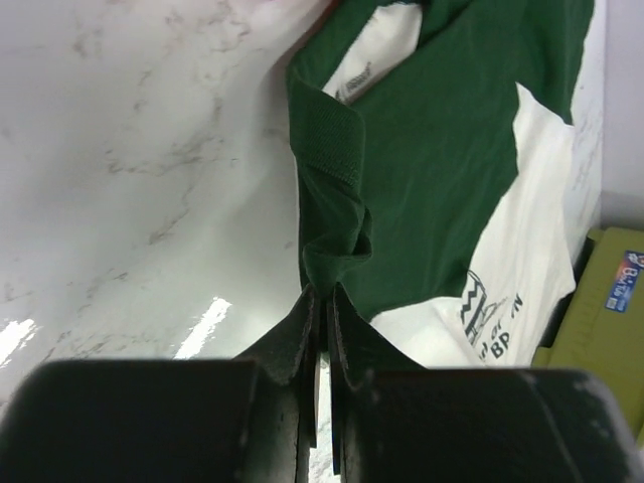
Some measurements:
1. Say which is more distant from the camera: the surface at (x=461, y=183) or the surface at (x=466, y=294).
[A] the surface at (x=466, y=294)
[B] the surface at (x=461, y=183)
A
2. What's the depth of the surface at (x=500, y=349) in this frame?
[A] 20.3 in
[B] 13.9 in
A
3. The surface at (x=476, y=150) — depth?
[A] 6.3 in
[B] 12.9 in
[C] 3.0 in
B
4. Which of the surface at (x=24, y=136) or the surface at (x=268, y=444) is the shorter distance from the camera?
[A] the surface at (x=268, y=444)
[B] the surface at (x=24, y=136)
A
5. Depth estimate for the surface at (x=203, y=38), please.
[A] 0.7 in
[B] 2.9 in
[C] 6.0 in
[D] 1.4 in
C
